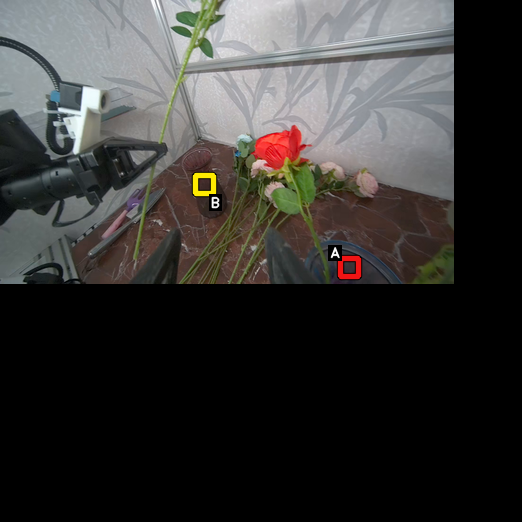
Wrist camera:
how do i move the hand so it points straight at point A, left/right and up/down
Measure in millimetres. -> 173 mm to the right, then 146 mm down
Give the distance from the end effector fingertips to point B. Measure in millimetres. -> about 389 mm
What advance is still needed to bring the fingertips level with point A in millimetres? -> about 56 mm
